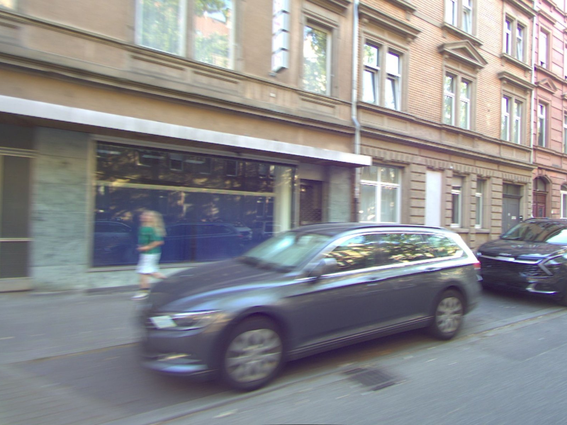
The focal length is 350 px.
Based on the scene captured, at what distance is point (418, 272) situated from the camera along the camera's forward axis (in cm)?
420

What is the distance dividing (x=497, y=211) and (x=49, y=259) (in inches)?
615

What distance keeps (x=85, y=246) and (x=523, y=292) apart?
8.94 meters

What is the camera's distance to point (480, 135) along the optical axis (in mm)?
13947

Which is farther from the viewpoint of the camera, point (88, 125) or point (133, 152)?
point (133, 152)

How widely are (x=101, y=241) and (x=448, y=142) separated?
1183cm

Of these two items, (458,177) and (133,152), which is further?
(458,177)

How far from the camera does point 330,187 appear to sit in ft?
33.4

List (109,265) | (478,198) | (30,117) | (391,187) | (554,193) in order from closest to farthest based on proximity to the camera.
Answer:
(30,117), (109,265), (391,187), (478,198), (554,193)

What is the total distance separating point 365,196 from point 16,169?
30.1 ft

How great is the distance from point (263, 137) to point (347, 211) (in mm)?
3699

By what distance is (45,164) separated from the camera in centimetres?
687

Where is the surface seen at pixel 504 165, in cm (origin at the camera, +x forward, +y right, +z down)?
(1470, 966, -198)

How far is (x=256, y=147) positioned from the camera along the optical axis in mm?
8254

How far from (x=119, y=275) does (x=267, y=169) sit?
7304mm

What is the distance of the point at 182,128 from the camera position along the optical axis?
23.6ft

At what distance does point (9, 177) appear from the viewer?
22.6 feet

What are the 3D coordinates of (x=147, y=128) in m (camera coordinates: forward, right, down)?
(6.94, -2.60, -1.56)

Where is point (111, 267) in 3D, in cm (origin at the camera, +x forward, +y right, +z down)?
(739, -350, 109)

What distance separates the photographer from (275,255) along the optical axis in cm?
408

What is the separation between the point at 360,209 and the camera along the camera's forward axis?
38.0 feet

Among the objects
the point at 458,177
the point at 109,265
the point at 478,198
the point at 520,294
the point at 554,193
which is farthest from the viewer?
the point at 554,193

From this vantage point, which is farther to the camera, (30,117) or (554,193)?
(554,193)
